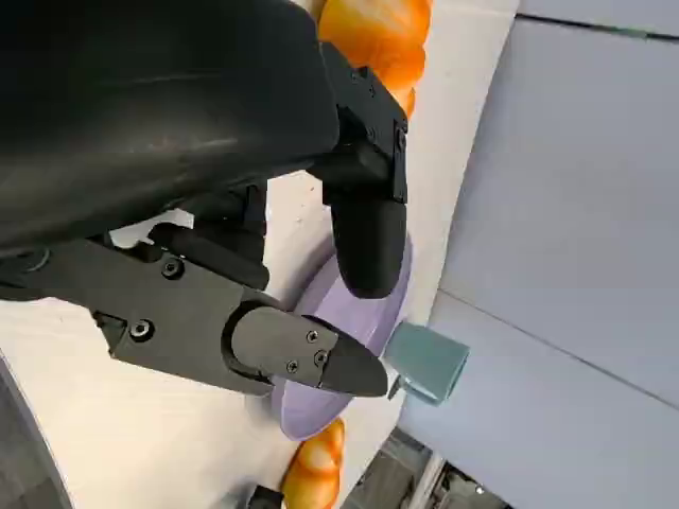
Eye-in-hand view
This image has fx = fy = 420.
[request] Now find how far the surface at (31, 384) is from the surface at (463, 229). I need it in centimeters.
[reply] 57.8cm.
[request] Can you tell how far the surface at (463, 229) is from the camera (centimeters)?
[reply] 63.9cm.
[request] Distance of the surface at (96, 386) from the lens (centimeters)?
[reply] 17.6cm.
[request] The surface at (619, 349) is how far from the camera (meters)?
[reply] 0.552m.
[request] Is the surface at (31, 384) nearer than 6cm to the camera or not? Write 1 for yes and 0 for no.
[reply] 0
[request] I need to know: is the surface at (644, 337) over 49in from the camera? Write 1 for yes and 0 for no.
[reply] 0
